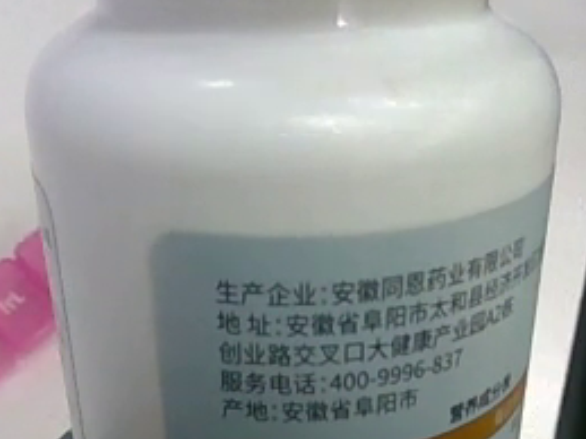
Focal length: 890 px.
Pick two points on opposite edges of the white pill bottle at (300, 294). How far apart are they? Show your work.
True size ≈ 4.3 cm
Opposite edges: (60, 298), (535, 292)
Size in pixels = √((535 - 60)² + (298 - 292)²) = 475 px
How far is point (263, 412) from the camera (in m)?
0.074
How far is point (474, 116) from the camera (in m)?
0.070
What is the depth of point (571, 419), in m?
0.429
